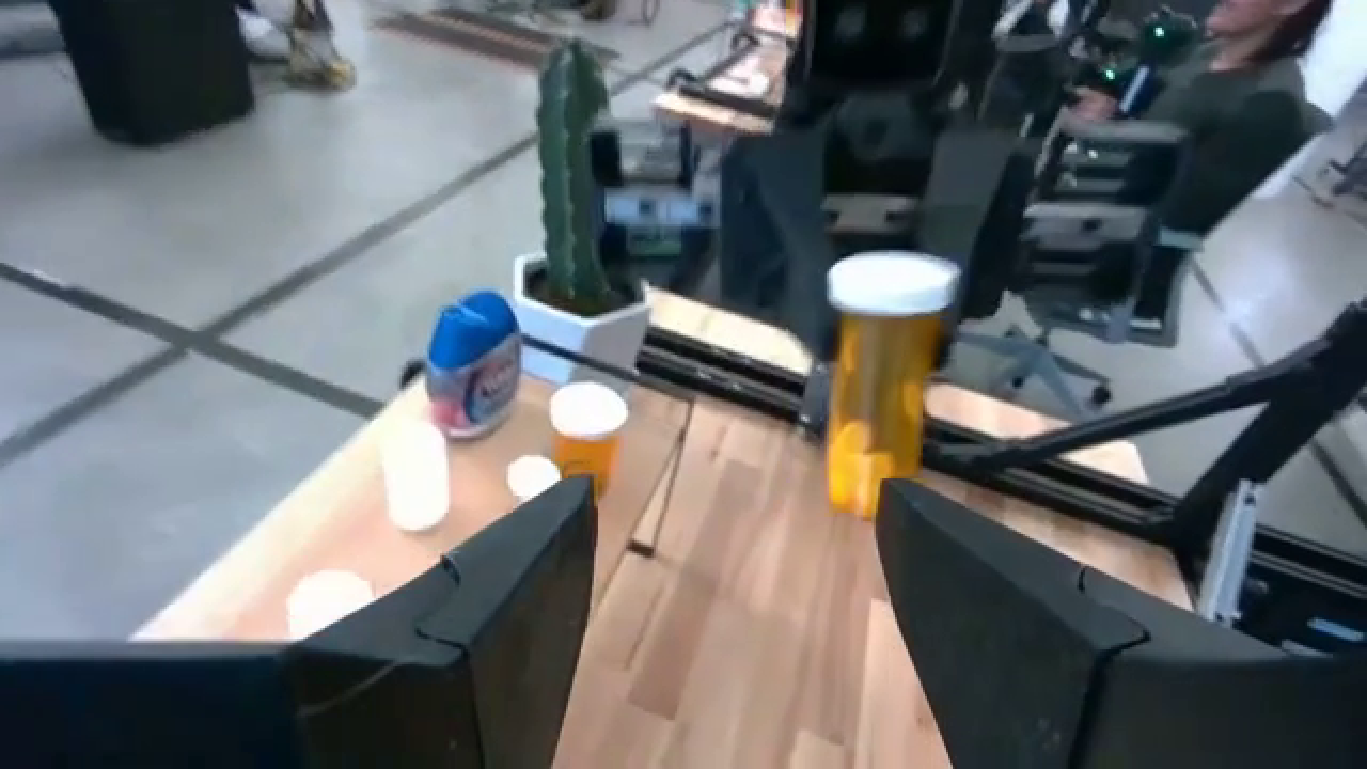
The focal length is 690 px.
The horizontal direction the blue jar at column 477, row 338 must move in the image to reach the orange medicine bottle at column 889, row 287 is right.
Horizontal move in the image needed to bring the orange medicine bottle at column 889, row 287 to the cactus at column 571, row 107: left.
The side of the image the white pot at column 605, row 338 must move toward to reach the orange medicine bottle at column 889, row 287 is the right.
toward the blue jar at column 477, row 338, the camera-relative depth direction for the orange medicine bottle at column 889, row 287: farther
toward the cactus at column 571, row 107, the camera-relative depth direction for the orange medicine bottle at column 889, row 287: farther
